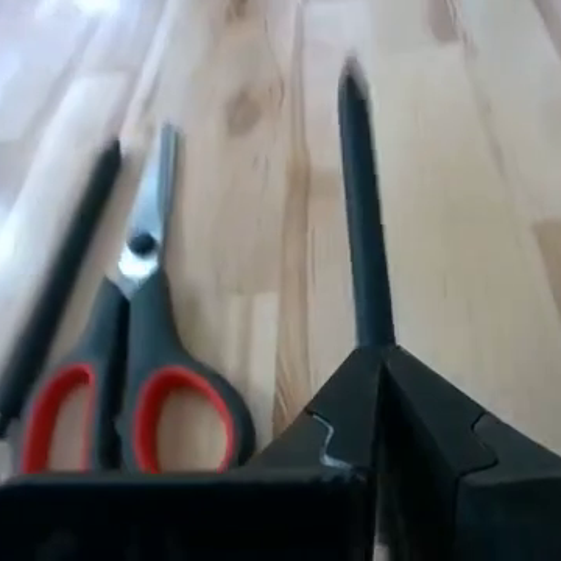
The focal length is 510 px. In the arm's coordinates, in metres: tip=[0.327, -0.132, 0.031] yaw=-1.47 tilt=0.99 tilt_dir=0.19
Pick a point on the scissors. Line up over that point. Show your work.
Scissors: pixel (128, 359)
Going straight down, the gripper lands at: (400, 448)
Error right in the picture ≈ -0.091 m
Error up in the picture ≈ 0.033 m
Picture right, in the arm's axes = (cos(yaw), sin(yaw)) = (cos(-1.47), sin(-1.47)) = (0.101, -0.995)
Picture up, in the arm's axes = (-sin(yaw), cos(yaw)) = (0.995, 0.101)
Move = error right × picture right + error up × picture up = -0.091 × (0.101, -0.995) + 0.033 × (0.995, 0.101) = (0.024, 0.094) m
New position = tip + move = (0.327, -0.132) + (0.024, 0.094) = (0.351, -0.038) m
Length of the move = √(0.024² + 0.094²) = 0.097 m
Lined up to begin with (within 0.02 m)? 0.097 ≥ 0.02, so no
